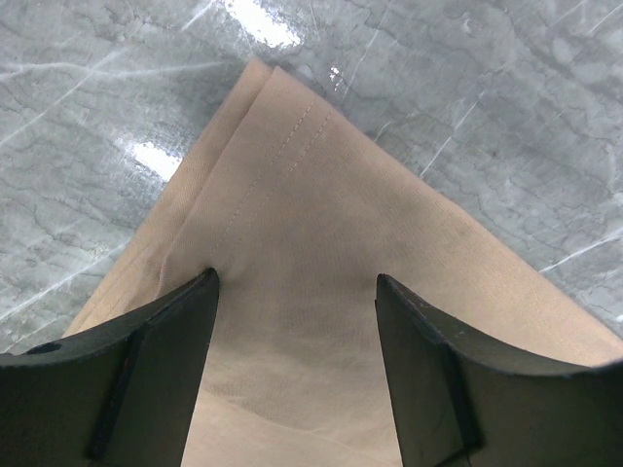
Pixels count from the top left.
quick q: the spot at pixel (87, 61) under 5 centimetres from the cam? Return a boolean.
false
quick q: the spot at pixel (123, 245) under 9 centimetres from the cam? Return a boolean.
false
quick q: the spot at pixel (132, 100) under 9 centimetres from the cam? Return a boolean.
false
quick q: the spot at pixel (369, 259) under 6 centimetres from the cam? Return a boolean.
false
